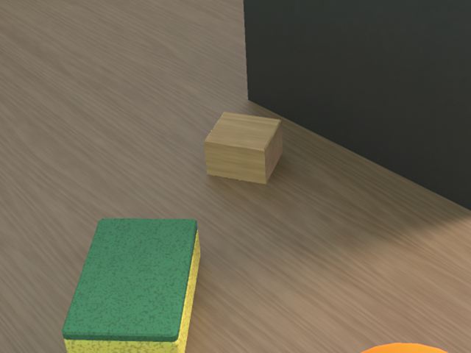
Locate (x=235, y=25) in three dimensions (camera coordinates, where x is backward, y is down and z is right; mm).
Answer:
(-720, -145, 0)

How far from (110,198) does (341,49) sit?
18.6 centimetres

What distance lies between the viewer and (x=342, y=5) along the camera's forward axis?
0.485 metres

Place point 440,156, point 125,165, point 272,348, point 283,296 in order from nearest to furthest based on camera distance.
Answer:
point 272,348 < point 283,296 < point 440,156 < point 125,165

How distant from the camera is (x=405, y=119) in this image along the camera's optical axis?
48.8cm

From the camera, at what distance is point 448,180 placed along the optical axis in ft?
1.587

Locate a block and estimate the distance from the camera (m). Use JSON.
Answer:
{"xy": [243, 147], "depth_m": 0.501}

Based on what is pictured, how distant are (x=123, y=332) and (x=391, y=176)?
0.228 meters

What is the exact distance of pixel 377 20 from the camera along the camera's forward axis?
18.43 inches

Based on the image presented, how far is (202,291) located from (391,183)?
0.158 metres

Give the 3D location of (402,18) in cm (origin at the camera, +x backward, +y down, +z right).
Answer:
(-45.3, -9.5, 10.1)

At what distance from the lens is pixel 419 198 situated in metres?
0.493

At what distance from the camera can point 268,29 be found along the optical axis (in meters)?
0.549

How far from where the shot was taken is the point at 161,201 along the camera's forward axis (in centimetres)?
50.5

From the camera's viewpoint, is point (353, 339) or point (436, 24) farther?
point (436, 24)

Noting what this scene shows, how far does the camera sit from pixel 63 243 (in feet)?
1.559

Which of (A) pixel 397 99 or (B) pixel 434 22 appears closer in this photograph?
(B) pixel 434 22

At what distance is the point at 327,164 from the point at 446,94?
0.107m
